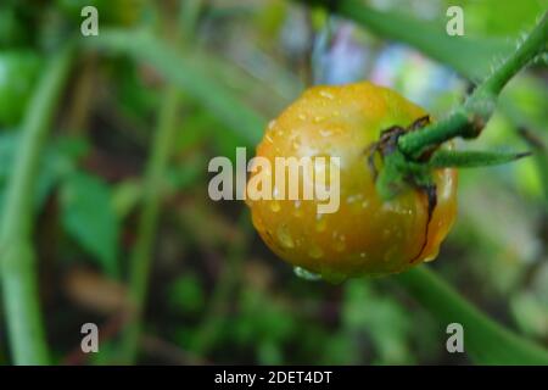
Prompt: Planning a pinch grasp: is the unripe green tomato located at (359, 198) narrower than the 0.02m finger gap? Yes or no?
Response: no

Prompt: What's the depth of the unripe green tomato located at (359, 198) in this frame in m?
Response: about 0.209m

